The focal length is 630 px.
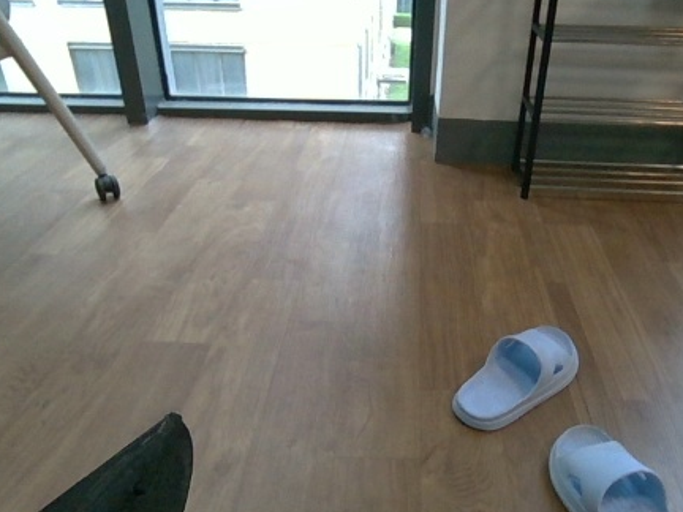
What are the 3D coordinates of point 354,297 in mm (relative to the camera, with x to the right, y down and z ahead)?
(24, 71, 1058)

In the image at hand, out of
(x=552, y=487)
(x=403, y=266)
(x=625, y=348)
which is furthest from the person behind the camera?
(x=403, y=266)

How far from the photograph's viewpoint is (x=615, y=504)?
2.043 feet

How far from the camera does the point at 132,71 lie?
1891 millimetres

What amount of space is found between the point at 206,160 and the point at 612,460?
1331 mm

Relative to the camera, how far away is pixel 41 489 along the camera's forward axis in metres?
0.713

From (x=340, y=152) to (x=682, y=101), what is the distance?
846mm

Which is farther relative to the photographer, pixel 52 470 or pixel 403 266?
pixel 403 266

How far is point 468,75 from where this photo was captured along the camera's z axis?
1.484 meters

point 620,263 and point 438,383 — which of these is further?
point 620,263

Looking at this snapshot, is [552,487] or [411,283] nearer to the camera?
[552,487]

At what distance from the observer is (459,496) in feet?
2.246

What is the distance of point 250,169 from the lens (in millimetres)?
1621

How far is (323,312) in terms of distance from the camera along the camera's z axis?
1.023 metres

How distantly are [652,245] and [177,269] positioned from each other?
90.0cm

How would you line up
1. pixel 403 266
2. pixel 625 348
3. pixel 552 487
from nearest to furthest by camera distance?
pixel 552 487, pixel 625 348, pixel 403 266

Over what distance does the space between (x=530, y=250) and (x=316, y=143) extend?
80.3cm

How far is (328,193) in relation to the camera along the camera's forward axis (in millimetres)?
1465

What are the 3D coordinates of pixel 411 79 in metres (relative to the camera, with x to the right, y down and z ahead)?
(0.199, -0.489, 1.791)

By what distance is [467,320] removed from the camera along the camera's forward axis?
98.5 centimetres

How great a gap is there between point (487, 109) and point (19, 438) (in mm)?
1191

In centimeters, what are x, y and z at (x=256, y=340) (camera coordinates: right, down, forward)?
(-12.7, 12.9, 96.3)

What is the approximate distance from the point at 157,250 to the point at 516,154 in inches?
33.72
